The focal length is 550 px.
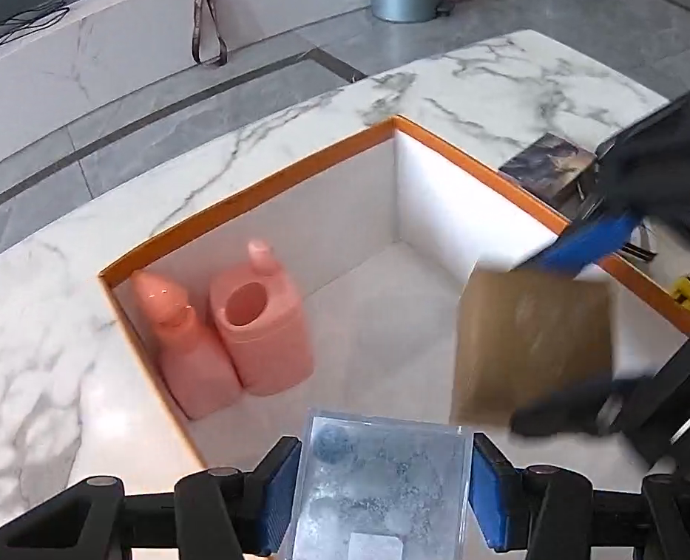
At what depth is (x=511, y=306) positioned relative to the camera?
0.189 meters

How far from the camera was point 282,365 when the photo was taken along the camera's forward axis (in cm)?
31.6

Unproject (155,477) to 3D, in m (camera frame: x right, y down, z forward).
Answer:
(-0.118, 0.119, 0.310)

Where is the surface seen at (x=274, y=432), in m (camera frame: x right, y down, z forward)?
(-0.043, 0.091, 0.319)

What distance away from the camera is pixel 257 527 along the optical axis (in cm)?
9.3

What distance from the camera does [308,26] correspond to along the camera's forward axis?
5.543 ft

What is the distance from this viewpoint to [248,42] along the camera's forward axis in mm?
1628

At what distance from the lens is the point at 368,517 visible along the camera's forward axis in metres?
0.122

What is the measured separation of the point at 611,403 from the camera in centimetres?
14.6

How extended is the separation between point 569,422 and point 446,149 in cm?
19.4

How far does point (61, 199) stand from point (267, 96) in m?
0.588

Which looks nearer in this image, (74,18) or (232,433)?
(232,433)

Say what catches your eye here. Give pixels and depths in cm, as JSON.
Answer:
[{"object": "white marble table", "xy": [14, 305], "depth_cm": 42.3}, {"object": "long low marble media console", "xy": [104, 38], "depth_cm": 135.9}]

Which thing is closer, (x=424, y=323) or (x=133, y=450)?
(x=133, y=450)

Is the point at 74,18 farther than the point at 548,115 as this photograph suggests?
Yes

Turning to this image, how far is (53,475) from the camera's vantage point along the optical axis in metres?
0.313

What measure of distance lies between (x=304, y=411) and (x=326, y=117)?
1.109 ft

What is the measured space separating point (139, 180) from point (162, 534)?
48.8 cm
